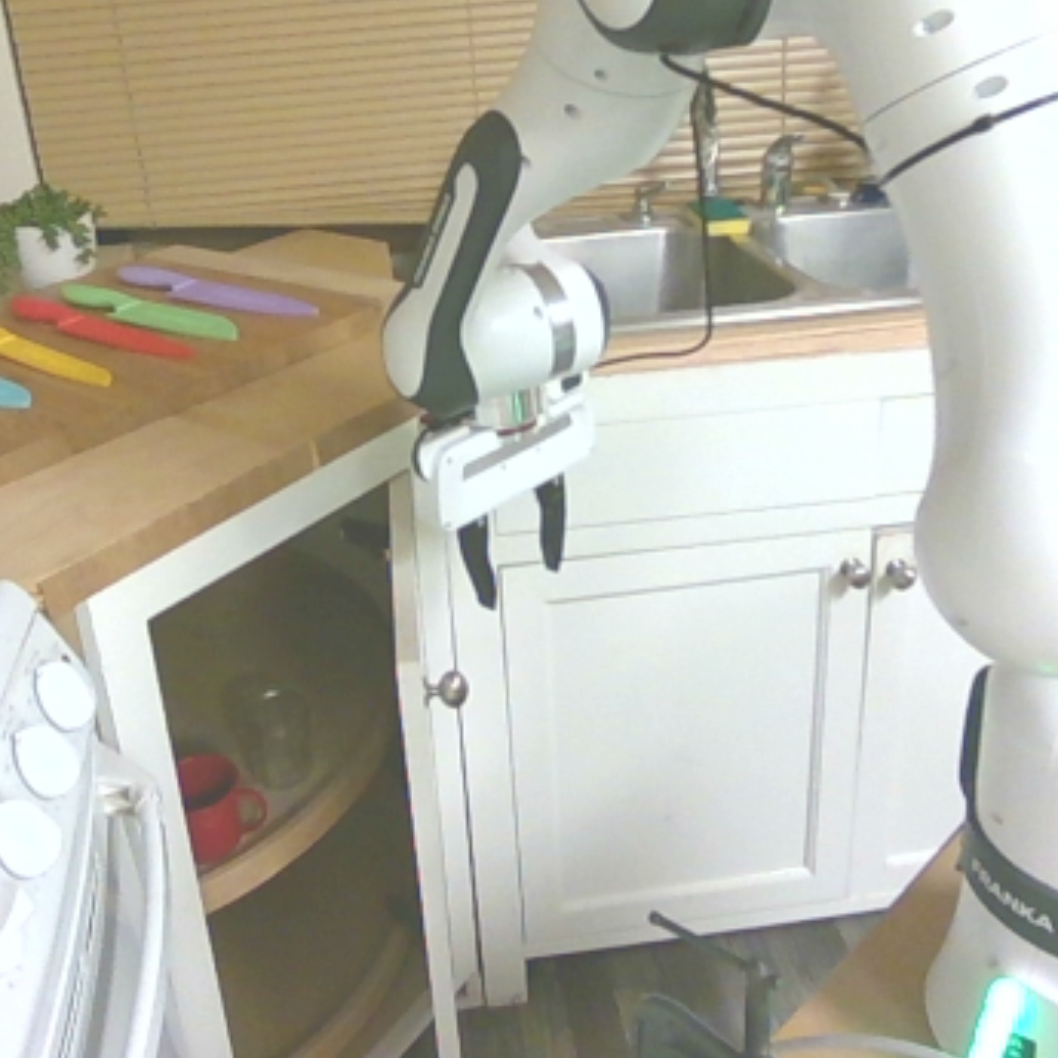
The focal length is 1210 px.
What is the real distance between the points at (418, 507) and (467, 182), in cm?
33.5
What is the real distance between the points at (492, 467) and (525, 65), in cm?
38.9
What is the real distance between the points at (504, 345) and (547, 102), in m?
0.204
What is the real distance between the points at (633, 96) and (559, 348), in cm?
23.9
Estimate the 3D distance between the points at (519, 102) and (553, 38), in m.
0.051
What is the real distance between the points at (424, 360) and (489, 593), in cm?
29.8
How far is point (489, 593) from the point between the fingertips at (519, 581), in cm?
4.7
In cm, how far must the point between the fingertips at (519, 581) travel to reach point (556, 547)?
4.7
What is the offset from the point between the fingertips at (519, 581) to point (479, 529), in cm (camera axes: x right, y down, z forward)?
-3.9, -5.6, -6.5
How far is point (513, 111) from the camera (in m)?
0.781
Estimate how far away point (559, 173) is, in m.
0.777
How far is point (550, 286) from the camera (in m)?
0.925
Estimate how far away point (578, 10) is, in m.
0.715
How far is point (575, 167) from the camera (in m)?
0.775
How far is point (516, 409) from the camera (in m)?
1.030
